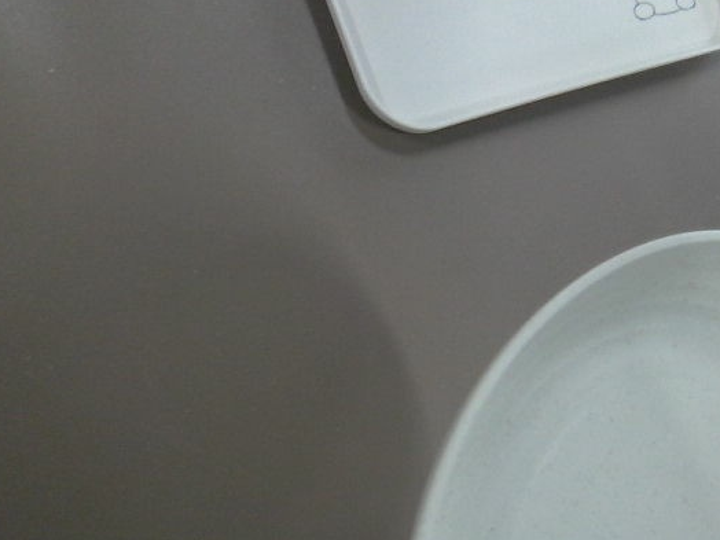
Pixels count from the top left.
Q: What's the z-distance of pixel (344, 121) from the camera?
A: 34.6 cm
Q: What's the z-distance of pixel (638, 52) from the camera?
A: 42.7 cm
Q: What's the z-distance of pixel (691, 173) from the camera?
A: 42.6 cm
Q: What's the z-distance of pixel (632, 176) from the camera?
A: 40.8 cm
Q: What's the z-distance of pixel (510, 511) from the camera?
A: 17.7 cm
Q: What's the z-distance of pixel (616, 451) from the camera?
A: 18.6 cm
